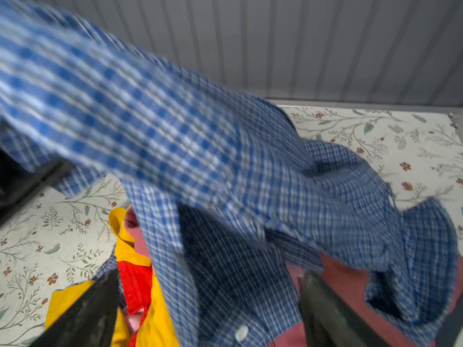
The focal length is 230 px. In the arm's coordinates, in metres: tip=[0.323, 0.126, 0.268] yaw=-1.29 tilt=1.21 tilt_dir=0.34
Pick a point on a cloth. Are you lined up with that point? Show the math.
Cloth: at (3, 41)
Going straight down, the gripper lands at: (237, 341)
Gap right in the picture ≈ -0.045 m
Gap up in the picture ≈ 0.037 m
Picture right, in the arm's axes = (cos(yaw), sin(yaw)) = (cos(-1.29), sin(-1.29)) = (0.277, -0.961)
Picture up, in the arm's axes = (-sin(yaw), cos(yaw)) = (0.961, 0.277)
Move = gap right × picture right + gap up × picture up = -0.045 × (0.277, -0.961) + 0.037 × (0.961, 0.277) = (0.023, 0.053) m
Target = tip + move = (0.323, 0.126) + (0.023, 0.053) = (0.346, 0.179) m
Distance to move = √(0.023² + 0.053²) = 0.058 m
Lined up (within 0.02 m)? 0.058 ≥ 0.02, so no
